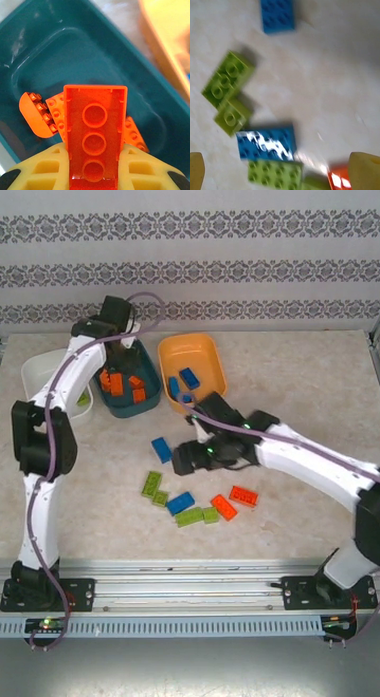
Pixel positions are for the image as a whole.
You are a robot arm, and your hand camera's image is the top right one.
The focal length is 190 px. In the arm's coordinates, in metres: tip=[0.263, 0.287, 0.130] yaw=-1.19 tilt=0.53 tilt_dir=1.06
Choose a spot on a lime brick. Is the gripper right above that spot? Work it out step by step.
Lime brick: pixel (275, 176)
Spot straight below the gripper: (313, 117)
Gap right in the picture: about -0.041 m
Gap up in the picture: about -0.068 m
Picture right, in the arm's axes = (cos(yaw), sin(yaw)) = (cos(-1.19), sin(-1.19)) = (0.372, -0.928)
Picture up, in the arm's axes = (-sin(yaw), cos(yaw)) = (0.928, 0.372)
Move = gap right * picture right + gap up * picture up = -0.041 * (0.372, -0.928) + (-0.068) * (0.928, 0.372) = (-0.078, 0.013) m
Target = tip + move = (0.263, 0.287) + (-0.078, 0.013) = (0.185, 0.300) m
Distance to move = sqrt((-0.078)^2 + 0.013^2) = 0.079 m
Lined up (within 0.02 m)? 0.079 >= 0.02, so no
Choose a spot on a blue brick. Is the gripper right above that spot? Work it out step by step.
Blue brick: pixel (265, 145)
Spot straight below the gripper: (313, 117)
Gap right in the picture: about -0.050 m
Gap up in the picture: about -0.030 m
Picture right, in the arm's axes = (cos(yaw), sin(yaw)) = (cos(-1.19), sin(-1.19)) = (0.372, -0.928)
Picture up, in the arm's axes = (-sin(yaw), cos(yaw)) = (0.928, 0.372)
Move = gap right * picture right + gap up * picture up = -0.050 * (0.372, -0.928) + (-0.030) * (0.928, 0.372) = (-0.046, 0.035) m
Target = tip + move = (0.263, 0.287) + (-0.046, 0.035) = (0.217, 0.322) m
Distance to move = sqrt((-0.046)^2 + 0.035^2) = 0.058 m
Lined up (within 0.02 m)? 0.058 >= 0.02, so no
